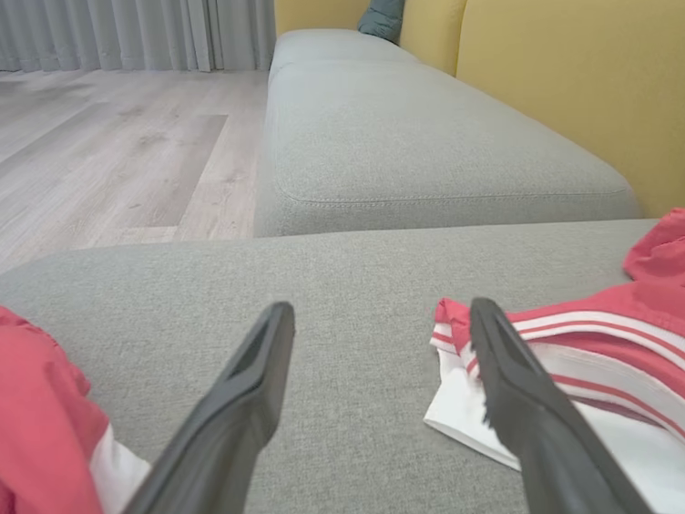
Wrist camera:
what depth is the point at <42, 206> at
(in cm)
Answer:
Looks like 135.3 cm.
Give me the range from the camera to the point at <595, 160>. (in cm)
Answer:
69.0 cm or so.
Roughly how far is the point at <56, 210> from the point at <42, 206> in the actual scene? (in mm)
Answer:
Somewhere around 70 mm.
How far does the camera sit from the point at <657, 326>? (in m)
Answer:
It's 0.197 m away.
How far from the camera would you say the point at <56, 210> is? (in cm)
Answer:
132.0 cm or so.
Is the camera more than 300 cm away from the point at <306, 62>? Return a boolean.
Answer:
False
